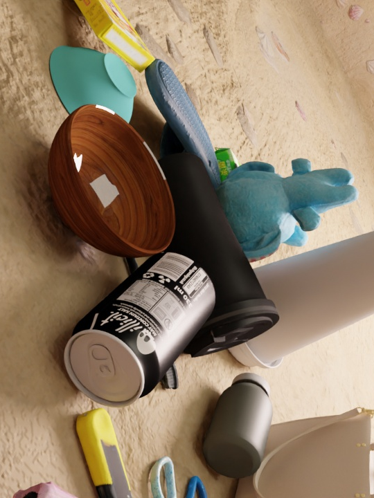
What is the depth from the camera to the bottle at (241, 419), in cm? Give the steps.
Edge pixels: (258, 375), (224, 476)
Physical size across the line of sight: about 10.9 cm
Size in pixels = sqrt((258 - 224)^2 + (476 - 375)^2) = 107 px
Focal length: about 640 px
Distance from the camera = focal length * physical size / size in pixels = 640 * 10.9 / 107 = 65.2 cm
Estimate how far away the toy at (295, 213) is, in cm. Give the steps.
Edge pixels: (226, 217), (353, 177)
Physical size across the line of sight: about 16.3 cm
Size in pixels = sqrt((353 - 226)^2 + (217 - 177)^2) = 133 px
Distance from the camera = focal length * physical size / size in pixels = 640 * 16.3 / 133 = 78.4 cm
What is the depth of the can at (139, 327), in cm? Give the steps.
Edge pixels: (80, 391), (203, 268)
Physical size across the line of sight: about 15.1 cm
Size in pixels = sqrt((203 - 80)^2 + (391 - 268)^2) = 174 px
Distance from the camera = focal length * physical size / size in pixels = 640 * 15.1 / 174 = 55.5 cm
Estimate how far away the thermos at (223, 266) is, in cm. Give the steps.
Edge pixels: (192, 154), (218, 352)
Physical size across the line of sight: about 21.7 cm
Size in pixels = sqrt((218 - 192)^2 + (352 - 154)^2) = 200 px
Distance from the camera = focal length * physical size / size in pixels = 640 * 21.7 / 200 = 69.4 cm
